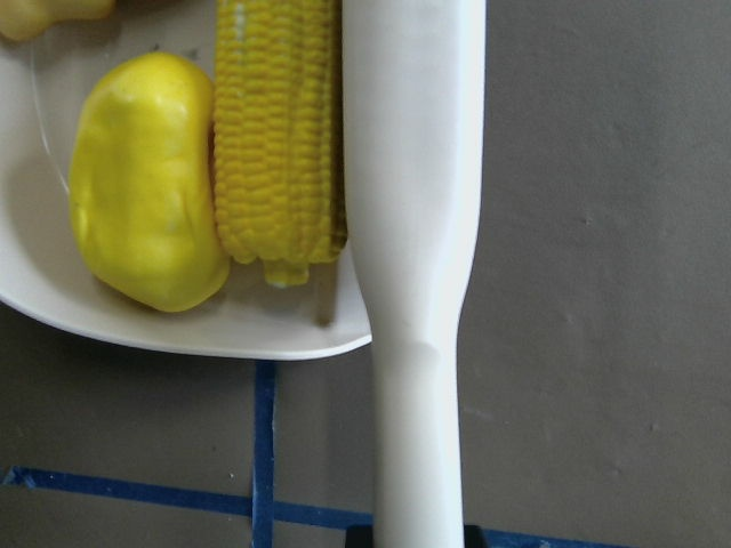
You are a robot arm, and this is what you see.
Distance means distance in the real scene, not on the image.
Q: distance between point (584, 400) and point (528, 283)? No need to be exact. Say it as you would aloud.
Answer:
five centimetres
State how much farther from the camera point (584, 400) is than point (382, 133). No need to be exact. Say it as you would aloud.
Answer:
ten centimetres
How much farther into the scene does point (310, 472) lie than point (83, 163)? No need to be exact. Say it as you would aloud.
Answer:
six centimetres
